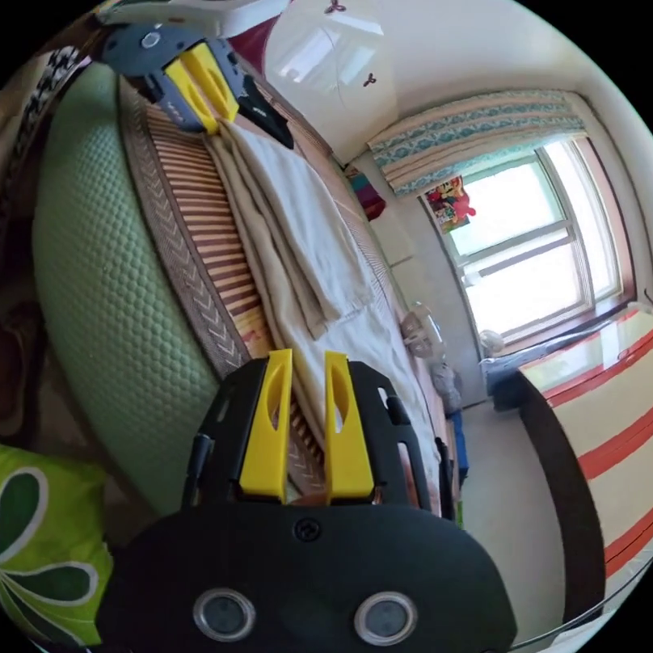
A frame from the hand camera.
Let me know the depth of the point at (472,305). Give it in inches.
About 93.6 inches from the camera.
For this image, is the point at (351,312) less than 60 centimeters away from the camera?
Yes
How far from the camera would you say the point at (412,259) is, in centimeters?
It's 225.7 centimeters away.
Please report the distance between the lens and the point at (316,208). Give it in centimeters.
The point at (316,208) sits about 43.8 centimeters away.
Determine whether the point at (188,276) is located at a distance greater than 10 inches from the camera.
No
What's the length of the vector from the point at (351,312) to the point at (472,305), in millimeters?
Looks like 2589 millimeters.
